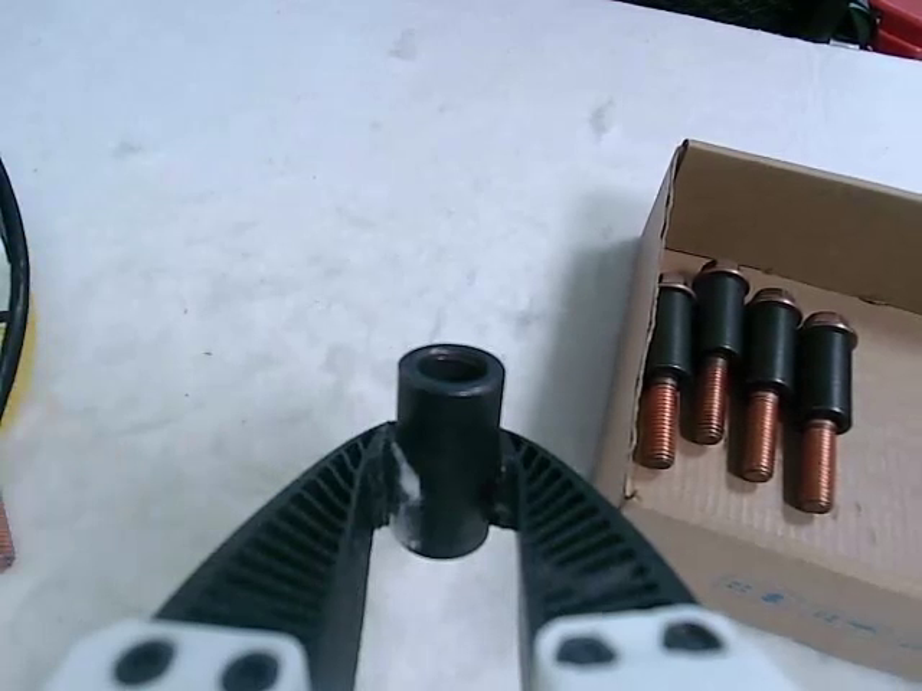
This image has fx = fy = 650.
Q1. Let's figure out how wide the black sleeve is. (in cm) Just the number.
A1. 2.0

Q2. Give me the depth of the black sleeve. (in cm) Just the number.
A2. 11.7

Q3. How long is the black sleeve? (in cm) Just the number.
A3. 4.2

